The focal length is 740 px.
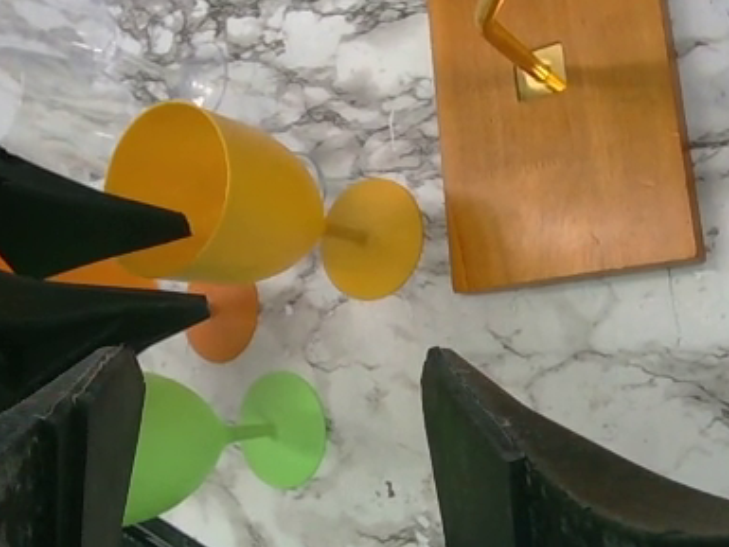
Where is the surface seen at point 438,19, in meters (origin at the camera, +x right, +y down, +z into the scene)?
(0.041, -0.144, 0.422)

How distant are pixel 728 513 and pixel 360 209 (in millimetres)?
399

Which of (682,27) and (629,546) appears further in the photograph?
(682,27)

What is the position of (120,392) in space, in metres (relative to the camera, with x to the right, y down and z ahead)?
(-0.043, 0.021, 0.128)

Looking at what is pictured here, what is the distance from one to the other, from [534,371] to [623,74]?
0.153 metres

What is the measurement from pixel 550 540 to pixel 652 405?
31.2 centimetres

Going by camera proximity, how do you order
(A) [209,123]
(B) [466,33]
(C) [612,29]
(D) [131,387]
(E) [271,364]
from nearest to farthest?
(D) [131,387], (A) [209,123], (C) [612,29], (B) [466,33], (E) [271,364]

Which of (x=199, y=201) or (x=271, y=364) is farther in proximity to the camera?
(x=271, y=364)

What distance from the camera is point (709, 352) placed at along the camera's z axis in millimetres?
347

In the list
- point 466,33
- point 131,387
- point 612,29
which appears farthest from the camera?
point 466,33

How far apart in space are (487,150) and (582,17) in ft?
0.258

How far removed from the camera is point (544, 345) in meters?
0.391

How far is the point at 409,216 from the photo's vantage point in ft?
1.450

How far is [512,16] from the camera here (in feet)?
1.298

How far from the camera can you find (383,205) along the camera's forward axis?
45.3 cm

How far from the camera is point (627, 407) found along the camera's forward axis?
0.365 meters

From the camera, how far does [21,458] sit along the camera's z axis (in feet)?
0.281

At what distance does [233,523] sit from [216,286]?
164mm

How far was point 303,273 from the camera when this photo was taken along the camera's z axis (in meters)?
0.486

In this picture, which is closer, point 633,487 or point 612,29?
point 633,487

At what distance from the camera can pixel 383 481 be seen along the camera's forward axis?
0.437 meters

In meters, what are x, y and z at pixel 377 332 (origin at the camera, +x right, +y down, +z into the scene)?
(0.007, 0.035, 0.450)
